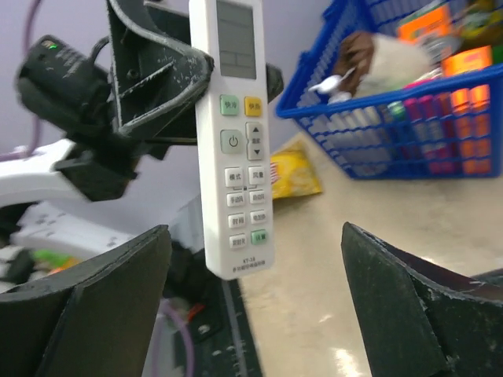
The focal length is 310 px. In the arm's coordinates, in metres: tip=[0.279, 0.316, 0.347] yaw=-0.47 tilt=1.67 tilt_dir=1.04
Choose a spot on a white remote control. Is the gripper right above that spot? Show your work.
White remote control: pixel (225, 27)
Where the gripper would land: (279, 254)
Error right in the image ~ 0.026 m (measured parallel to the ground, though from here the point appears left of the landing spot)
Error up in the image ~ 0.069 m
Image right, in the arm's axes = (cos(yaw), sin(yaw)) = (cos(-0.47), sin(-0.47)) = (0.892, -0.453)
Image up, in the arm's axes = (-sin(yaw), cos(yaw)) = (0.453, 0.892)
Move = error right * image right + error up * image up = 0.026 * (0.892, -0.453) + 0.069 * (0.453, 0.892) = (0.054, 0.050) m
Target = tip + move = (0.279, 0.316) + (0.054, 0.050) = (0.333, 0.366) m
Length of the move = sqrt(0.054**2 + 0.050**2) = 0.074 m
Lined up (within 0.02 m)? 0.074 >= 0.02, so no
